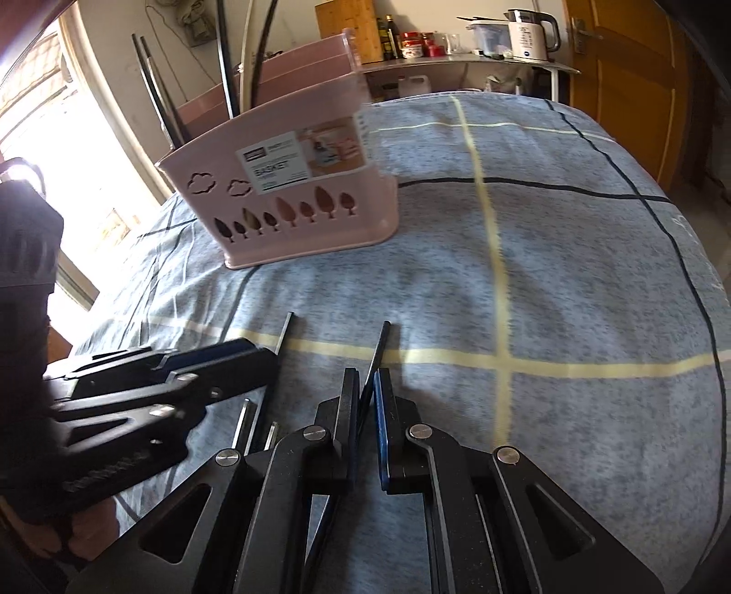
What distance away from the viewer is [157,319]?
205mm

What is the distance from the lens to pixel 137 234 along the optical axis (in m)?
0.380

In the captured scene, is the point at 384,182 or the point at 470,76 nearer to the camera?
the point at 384,182

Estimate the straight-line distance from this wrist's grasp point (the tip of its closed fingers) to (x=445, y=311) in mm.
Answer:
54

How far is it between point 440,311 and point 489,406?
0.054 meters

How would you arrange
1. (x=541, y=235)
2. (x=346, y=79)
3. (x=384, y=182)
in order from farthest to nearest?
(x=384, y=182) → (x=541, y=235) → (x=346, y=79)

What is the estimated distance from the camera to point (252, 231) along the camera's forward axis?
18.9 centimetres

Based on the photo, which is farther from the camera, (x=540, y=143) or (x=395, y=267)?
(x=540, y=143)

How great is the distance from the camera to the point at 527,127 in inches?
9.75

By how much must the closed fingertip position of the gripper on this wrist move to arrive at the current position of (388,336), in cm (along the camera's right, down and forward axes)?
(1.1, -2.2, 1.0)

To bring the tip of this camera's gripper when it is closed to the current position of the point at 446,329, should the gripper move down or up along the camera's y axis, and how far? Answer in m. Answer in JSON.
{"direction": "up", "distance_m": 0.026}

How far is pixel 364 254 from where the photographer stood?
6.97 inches

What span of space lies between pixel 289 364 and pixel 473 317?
0.098m

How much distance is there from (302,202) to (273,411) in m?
0.125

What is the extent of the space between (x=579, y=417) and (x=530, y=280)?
0.252ft

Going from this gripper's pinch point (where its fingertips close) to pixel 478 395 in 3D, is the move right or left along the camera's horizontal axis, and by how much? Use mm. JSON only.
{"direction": "right", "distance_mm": 48}

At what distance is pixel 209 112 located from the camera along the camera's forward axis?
145 mm

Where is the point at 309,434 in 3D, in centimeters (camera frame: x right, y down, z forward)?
(-1.6, 3.9, 7.8)

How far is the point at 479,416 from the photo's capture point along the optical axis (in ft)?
0.341

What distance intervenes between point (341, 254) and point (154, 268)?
0.826 feet

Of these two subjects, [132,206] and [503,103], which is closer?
[503,103]

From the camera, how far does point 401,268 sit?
6.41 inches

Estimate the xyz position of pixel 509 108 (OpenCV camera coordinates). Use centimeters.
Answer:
(21.4, -29.1, 29.3)

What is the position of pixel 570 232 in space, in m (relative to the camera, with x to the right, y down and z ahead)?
(0.136, -0.049, 0.143)

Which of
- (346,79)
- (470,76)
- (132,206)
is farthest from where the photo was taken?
(132,206)

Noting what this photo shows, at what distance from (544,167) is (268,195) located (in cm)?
23.1

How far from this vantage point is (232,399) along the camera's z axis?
0.142 metres
